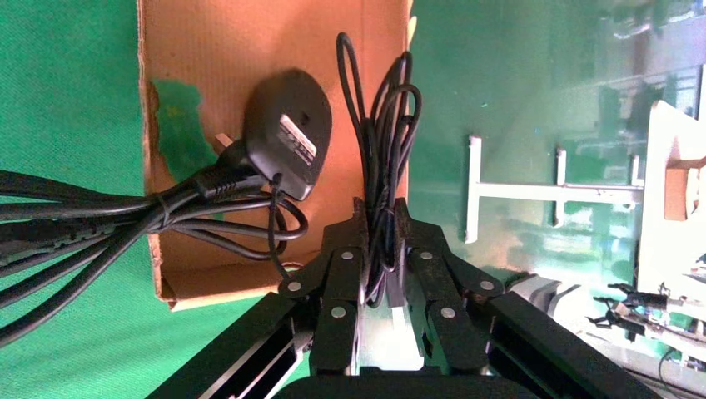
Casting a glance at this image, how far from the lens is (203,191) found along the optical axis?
0.19 m

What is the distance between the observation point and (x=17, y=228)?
0.14m

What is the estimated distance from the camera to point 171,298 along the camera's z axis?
19.9 cm

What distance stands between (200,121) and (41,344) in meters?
0.16

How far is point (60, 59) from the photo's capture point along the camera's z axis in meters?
0.20

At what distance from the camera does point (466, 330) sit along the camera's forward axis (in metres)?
0.08

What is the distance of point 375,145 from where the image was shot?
0.459 feet

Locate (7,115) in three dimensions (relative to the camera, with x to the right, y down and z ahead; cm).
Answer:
(-17.9, -4.6, 18.5)

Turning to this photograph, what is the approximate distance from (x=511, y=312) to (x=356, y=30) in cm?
28.9

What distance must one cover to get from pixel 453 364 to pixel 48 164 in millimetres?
230

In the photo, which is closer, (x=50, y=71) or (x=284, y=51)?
(x=50, y=71)

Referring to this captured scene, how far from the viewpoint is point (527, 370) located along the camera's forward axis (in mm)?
85

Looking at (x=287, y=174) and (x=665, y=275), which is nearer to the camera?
(x=287, y=174)

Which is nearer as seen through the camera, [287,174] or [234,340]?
[234,340]

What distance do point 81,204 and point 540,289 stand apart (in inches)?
80.00

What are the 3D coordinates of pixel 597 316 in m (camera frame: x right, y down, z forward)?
(1.113, 0.520, 1.655)

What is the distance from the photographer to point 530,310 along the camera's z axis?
3.52 inches

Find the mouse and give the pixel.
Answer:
(287, 130)
